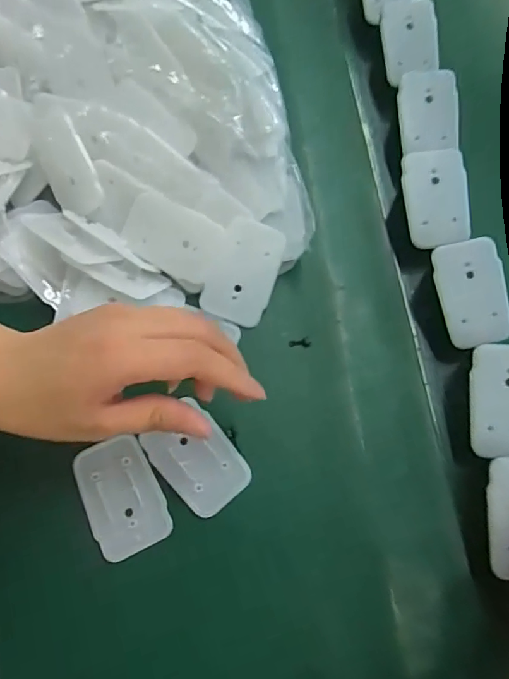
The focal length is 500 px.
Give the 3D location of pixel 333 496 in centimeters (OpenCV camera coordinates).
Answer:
(5.6, 11.1, 35.2)

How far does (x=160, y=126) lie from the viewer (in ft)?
1.17

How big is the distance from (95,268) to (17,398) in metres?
0.12

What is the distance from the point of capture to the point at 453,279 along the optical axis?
0.32 metres

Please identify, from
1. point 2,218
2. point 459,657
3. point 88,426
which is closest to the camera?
point 88,426

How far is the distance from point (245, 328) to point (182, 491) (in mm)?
114

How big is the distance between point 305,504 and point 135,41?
33.7 cm

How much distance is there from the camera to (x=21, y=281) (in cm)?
33.8

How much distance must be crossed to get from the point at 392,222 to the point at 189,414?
23.5 centimetres

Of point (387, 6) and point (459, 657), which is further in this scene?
point (387, 6)

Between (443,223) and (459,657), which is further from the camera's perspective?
(443,223)

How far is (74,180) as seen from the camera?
34.6 cm

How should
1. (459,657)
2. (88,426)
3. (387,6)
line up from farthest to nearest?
1. (387,6)
2. (459,657)
3. (88,426)

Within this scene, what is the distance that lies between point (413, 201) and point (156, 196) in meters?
0.17

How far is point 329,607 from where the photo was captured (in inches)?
14.04

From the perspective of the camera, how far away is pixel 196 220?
33.5 centimetres

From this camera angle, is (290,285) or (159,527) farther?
(290,285)

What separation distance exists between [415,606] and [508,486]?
0.322 feet

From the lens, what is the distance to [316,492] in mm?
360

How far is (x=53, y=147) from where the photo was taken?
0.35 meters

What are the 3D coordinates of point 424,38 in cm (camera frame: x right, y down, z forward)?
(13.0, -23.0, 38.5)

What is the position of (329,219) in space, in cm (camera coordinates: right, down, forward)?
(5.6, -9.0, 37.5)

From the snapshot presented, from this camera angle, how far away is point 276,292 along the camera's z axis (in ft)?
1.12
